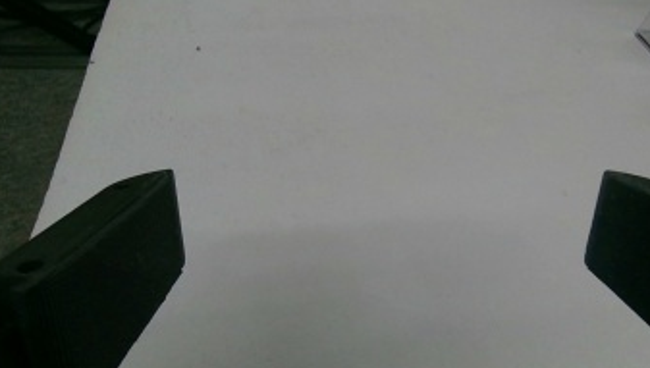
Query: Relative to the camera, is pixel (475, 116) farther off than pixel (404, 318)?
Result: Yes.
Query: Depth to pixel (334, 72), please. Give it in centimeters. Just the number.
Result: 26.0
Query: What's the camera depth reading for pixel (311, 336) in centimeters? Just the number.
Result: 16.6
